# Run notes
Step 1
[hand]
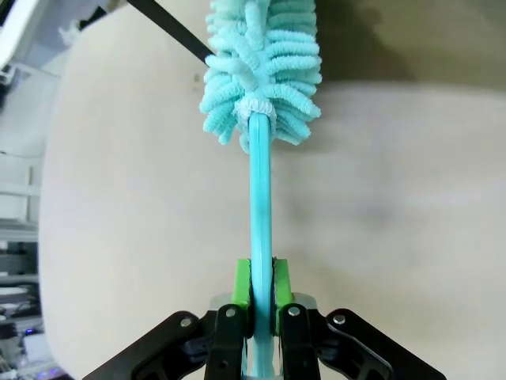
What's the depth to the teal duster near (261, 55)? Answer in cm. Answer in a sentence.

The teal duster near (261, 55) sits 13.1 centimeters from the camera.

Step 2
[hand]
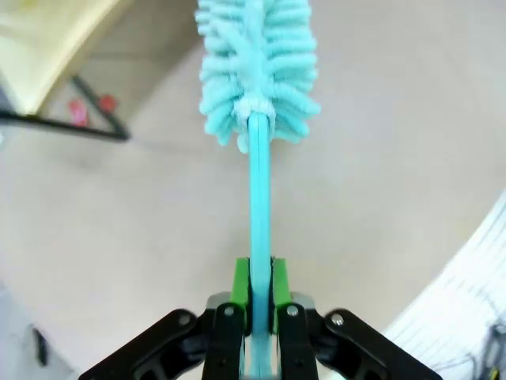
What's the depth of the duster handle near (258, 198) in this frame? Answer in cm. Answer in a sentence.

The duster handle near (258, 198) appears at a camera distance of 12.9 centimeters.

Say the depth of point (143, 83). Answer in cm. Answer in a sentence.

The distance between the lens and point (143, 83) is 30.9 centimeters.

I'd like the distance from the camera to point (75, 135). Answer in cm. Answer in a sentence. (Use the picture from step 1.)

From the look of it, point (75, 135) is 35.3 centimeters from the camera.

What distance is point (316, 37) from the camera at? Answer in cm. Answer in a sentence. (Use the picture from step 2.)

The distance between the lens and point (316, 37) is 28.9 centimeters.

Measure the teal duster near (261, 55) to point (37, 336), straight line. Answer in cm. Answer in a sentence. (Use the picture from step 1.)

The distance separating the teal duster near (261, 55) and point (37, 336) is roughly 210.7 centimeters.

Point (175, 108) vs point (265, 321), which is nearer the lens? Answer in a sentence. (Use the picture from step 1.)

Comparing point (175, 108) and point (265, 321), the smaller distance from the camera belongs to point (265, 321).

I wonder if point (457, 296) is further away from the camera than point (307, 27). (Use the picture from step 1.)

yes

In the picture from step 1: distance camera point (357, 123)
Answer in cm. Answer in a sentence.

The picture puts point (357, 123) at a depth of 20.8 centimeters.

